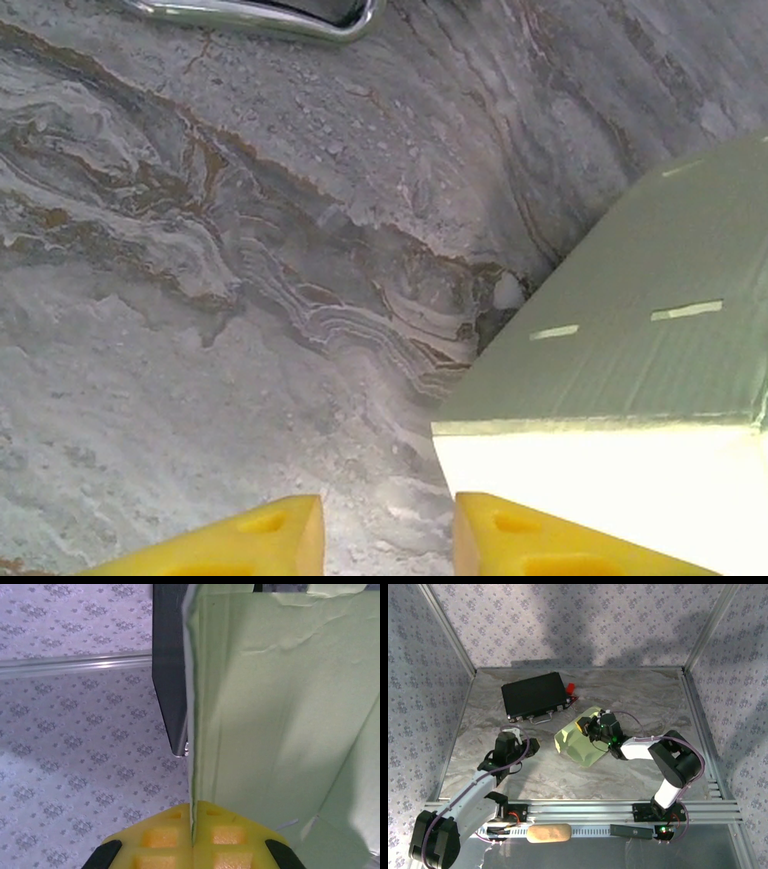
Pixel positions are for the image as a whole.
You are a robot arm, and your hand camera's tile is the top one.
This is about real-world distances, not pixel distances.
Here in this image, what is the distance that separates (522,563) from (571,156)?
0.902 ft

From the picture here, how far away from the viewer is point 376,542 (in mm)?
189

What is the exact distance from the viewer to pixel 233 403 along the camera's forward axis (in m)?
0.172

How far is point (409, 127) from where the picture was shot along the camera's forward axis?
0.243 m

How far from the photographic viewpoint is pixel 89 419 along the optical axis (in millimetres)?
149

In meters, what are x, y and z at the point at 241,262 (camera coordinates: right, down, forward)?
(-0.044, -0.008, 0.184)

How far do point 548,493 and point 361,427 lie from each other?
0.205 feet

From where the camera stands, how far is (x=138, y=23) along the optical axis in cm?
18.3

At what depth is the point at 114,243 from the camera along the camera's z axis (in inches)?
6.40

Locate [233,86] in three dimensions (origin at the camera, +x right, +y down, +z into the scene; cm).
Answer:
(-4.9, -6.6, 19.8)

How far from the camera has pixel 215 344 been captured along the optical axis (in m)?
0.173

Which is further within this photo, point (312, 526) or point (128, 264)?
point (128, 264)

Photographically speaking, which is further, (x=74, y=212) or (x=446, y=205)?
(x=446, y=205)

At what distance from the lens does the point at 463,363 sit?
23.1 cm

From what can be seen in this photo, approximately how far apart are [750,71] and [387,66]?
1.378 feet

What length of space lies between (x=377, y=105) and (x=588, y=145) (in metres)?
0.142

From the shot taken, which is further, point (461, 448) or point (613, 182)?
point (613, 182)
